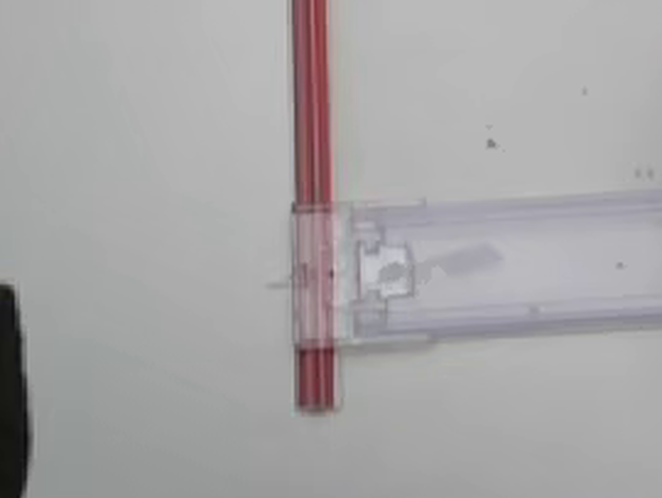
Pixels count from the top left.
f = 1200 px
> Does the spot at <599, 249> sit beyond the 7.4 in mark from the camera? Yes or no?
yes
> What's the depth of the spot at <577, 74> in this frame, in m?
0.334 m
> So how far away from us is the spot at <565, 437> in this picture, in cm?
31.5 cm
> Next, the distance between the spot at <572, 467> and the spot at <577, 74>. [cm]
10.6 cm
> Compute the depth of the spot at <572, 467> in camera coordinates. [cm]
31.4 cm
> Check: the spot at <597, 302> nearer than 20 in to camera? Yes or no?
yes
